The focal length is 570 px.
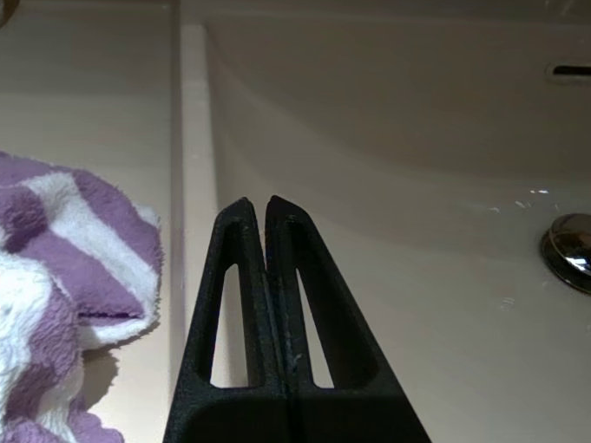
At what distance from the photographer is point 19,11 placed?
0.457 m

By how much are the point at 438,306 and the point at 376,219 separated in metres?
0.076

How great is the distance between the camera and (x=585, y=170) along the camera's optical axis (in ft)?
1.609

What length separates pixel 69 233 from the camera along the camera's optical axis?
0.260m

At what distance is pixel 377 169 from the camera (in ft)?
1.454

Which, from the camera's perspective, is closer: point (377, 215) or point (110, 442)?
point (110, 442)

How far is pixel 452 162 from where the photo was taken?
46.7 centimetres

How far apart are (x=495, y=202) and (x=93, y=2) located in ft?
1.215

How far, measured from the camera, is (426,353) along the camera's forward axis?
1.095ft

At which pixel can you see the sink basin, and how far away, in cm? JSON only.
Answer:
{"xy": [391, 184], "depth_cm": 43.7}

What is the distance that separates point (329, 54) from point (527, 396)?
0.258m

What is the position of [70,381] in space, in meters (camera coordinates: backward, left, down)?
(-0.193, 0.081, 0.058)

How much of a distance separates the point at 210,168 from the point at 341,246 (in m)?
0.146

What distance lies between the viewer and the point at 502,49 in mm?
445

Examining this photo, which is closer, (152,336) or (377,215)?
(152,336)

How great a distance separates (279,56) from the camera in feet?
1.365

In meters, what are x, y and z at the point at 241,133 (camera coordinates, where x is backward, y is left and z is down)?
(-0.390, 0.038, -0.060)

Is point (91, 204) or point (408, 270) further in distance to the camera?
point (408, 270)
